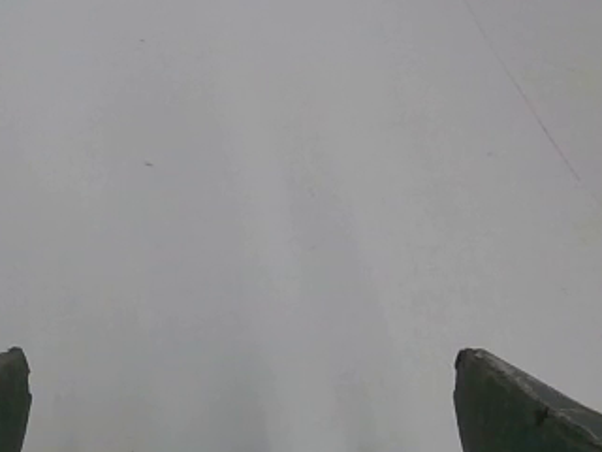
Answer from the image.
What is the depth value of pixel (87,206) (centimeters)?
30.7 centimeters
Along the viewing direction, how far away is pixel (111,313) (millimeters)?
270 millimeters
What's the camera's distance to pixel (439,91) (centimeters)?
35.5 centimeters
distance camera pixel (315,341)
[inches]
10.3 inches
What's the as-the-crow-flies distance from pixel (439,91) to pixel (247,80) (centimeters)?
9.1 centimeters
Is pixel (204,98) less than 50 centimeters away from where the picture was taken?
Yes
